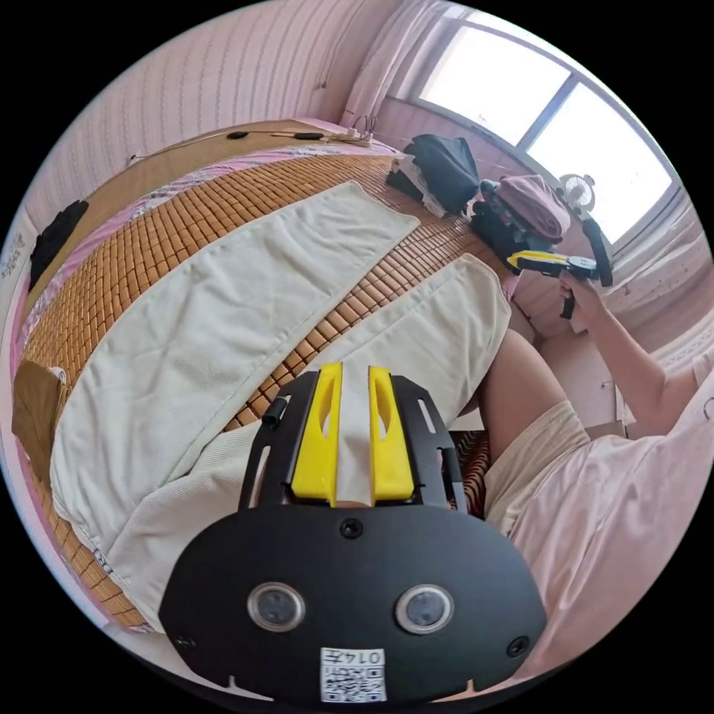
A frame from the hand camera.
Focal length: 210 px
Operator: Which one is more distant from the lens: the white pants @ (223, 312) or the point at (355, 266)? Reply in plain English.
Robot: Measured from the camera, the farther of the white pants @ (223, 312) and the point at (355, 266) is the point at (355, 266).
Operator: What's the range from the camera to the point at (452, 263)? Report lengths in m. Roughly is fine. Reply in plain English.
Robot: The distance between the lens and the point at (452, 263) is 0.47 meters.
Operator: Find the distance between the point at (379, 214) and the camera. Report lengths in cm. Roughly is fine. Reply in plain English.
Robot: The camera is separated from the point at (379, 214) by 48 centimeters.
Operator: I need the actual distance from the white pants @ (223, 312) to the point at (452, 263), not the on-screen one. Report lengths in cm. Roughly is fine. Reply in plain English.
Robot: A straight line from the white pants @ (223, 312) to the point at (452, 263) would be 53 centimeters long.
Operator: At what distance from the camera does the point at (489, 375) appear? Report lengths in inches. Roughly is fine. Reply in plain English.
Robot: In camera coordinates, the point at (489, 375) has a depth of 16 inches.
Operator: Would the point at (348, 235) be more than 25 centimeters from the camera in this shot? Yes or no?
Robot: Yes
